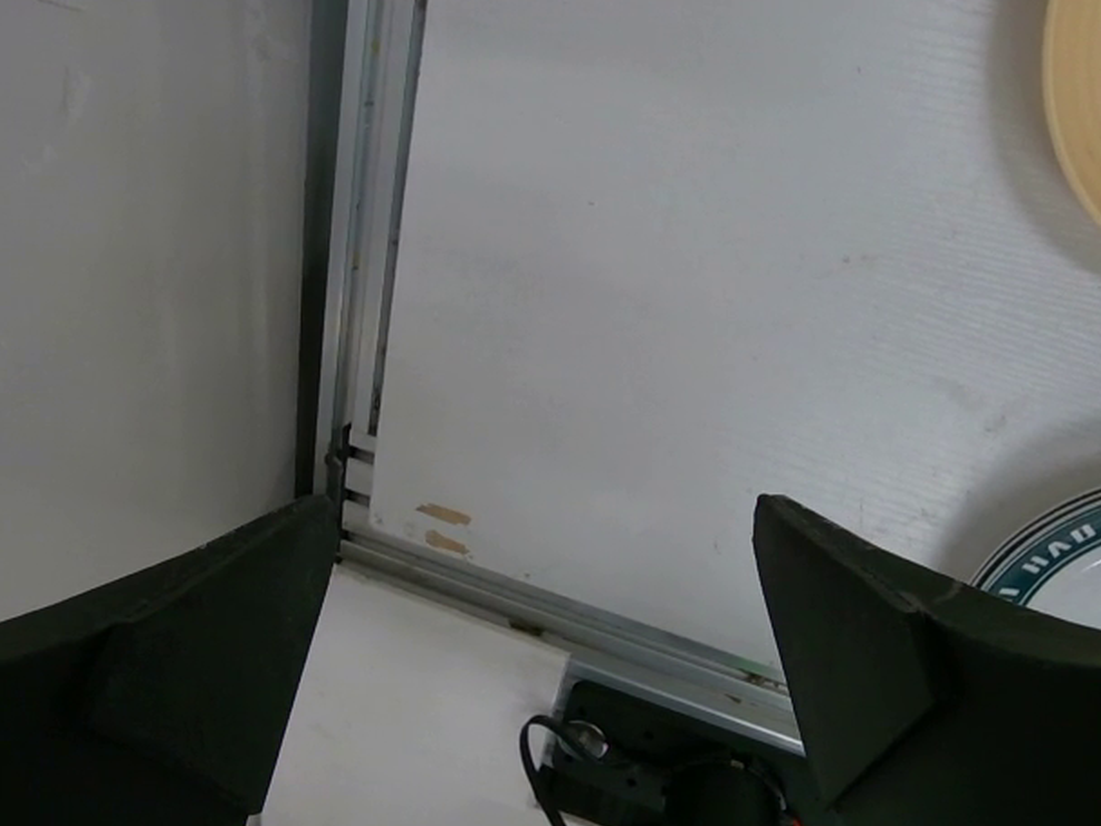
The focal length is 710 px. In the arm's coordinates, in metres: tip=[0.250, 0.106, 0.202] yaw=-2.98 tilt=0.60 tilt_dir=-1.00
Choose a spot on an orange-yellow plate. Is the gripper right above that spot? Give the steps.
Orange-yellow plate: pixel (1096, 115)
Going straight down, the gripper lands at: (664, 331)
Offset right in the picture ≈ 0.148 m
Offset up in the picture ≈ 0.086 m
Picture right, in the arm's axes = (cos(yaw), sin(yaw)) = (cos(-2.98), sin(-2.98)) = (-0.987, -0.161)
Picture up, in the arm's axes = (-sin(yaw), cos(yaw)) = (0.161, -0.987)
Move = offset right × picture right + offset up × picture up = 0.148 × (-0.987, -0.161) + 0.086 × (0.161, -0.987) = (-0.132, -0.109) m
Goal = tip + move = (0.250, 0.106) + (-0.132, -0.109) = (0.118, -0.003) m
Length of the move = √((-0.132)² + (-0.109)²) = 0.171 m
Lined up (within 0.02 m)? 0.171 ≥ 0.02, so no
